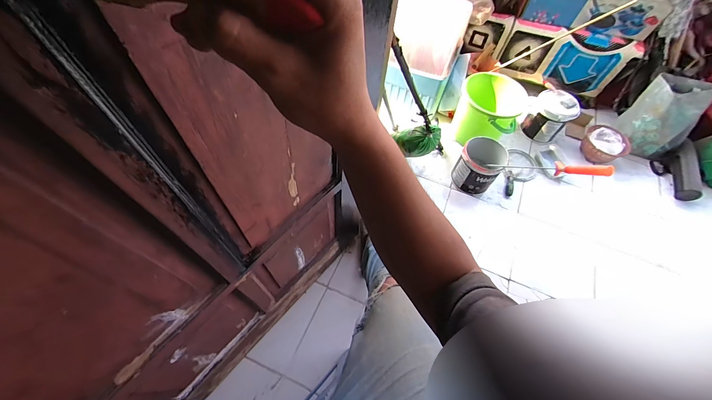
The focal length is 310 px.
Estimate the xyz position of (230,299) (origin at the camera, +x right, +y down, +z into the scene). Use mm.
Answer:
(-259, 205, 630)

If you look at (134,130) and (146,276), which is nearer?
(134,130)

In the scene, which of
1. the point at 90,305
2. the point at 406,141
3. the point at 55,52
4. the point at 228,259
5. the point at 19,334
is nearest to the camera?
the point at 55,52

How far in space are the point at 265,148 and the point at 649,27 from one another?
202.1 cm

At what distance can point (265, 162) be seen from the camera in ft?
1.447

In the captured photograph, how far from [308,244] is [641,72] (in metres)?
1.920

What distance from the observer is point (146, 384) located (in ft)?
1.872

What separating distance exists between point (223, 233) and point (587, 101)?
2110 millimetres

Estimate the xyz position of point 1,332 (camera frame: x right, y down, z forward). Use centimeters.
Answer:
(-32.7, 12.3, 28.2)

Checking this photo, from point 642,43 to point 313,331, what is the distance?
2037mm

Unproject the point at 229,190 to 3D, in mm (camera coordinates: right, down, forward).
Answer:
(-171, -13, 414)

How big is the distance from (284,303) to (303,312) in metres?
0.123

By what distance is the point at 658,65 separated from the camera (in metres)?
1.546

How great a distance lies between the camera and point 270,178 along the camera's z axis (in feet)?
1.563

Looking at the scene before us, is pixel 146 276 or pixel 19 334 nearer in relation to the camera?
pixel 19 334

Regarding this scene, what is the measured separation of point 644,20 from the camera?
147.8 centimetres

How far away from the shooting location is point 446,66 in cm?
137.0

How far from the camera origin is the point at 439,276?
11.17 inches

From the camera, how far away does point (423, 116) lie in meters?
1.075

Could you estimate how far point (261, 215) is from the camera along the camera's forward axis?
0.525 meters

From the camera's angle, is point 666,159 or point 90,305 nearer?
point 90,305

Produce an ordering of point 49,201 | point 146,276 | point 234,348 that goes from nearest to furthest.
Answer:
point 49,201 < point 146,276 < point 234,348

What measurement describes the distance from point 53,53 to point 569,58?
195.3 centimetres
